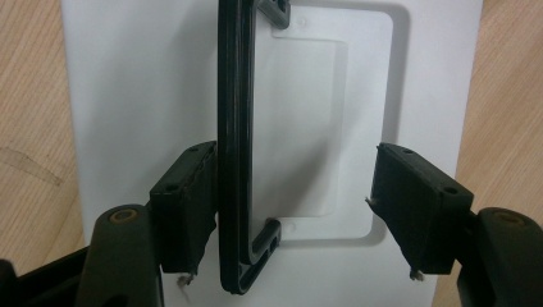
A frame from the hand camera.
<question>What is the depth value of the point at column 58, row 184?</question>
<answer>14.6 cm</answer>
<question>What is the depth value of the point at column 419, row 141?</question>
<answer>13.4 cm</answer>
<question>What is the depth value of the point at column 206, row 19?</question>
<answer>11.6 cm</answer>
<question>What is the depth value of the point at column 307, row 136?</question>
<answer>13.3 cm</answer>
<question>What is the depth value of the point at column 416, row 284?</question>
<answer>14.7 cm</answer>
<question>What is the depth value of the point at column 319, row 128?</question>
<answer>13.3 cm</answer>
